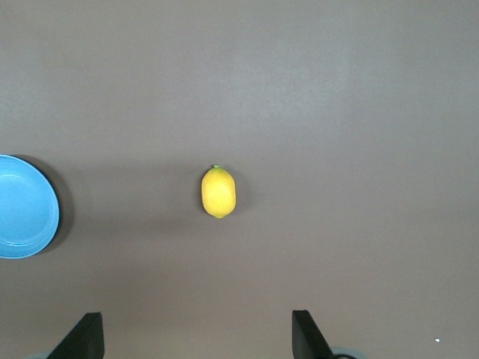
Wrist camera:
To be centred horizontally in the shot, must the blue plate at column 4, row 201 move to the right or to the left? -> Right.
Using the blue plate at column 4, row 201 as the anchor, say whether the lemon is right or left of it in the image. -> Right.
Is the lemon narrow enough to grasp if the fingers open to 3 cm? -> No.
